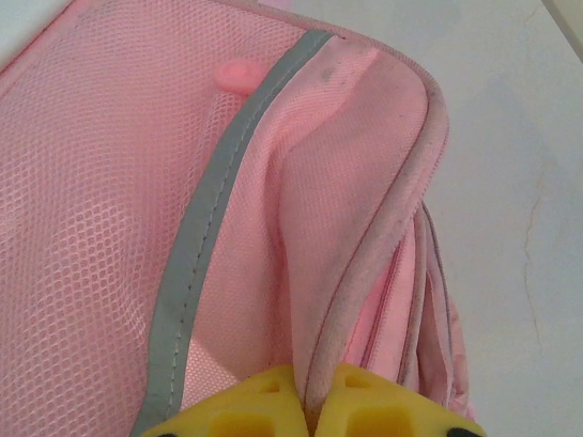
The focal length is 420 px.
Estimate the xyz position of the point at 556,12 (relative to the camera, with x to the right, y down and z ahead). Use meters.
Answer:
(0.338, -0.263, 0.525)

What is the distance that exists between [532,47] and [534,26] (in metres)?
0.039

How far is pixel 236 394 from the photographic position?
76 millimetres

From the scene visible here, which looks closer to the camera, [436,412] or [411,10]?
[436,412]

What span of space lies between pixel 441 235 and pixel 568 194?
184 mm

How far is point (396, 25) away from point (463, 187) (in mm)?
165

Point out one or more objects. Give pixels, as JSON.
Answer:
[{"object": "mesh pocket", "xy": [93, 220]}]

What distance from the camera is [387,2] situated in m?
0.395

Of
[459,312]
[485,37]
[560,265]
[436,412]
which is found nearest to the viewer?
[436,412]

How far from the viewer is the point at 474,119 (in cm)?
39.0

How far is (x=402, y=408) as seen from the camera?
0.228 feet

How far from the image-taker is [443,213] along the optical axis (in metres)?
0.338

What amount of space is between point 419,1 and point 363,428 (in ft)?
1.448

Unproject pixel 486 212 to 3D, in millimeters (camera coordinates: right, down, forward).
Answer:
(169, -6, 357)

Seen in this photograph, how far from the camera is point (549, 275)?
36.3 cm

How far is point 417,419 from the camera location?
0.215ft

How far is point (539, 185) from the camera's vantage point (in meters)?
0.397

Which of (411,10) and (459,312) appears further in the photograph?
(411,10)
